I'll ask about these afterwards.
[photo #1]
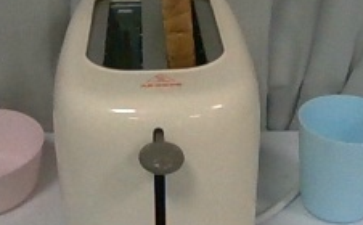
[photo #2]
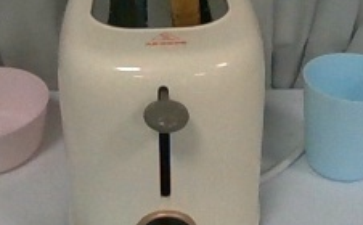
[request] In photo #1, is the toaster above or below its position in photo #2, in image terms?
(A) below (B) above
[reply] A
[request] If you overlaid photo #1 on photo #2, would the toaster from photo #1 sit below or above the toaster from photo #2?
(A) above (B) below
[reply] B
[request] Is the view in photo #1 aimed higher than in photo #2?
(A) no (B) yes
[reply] B
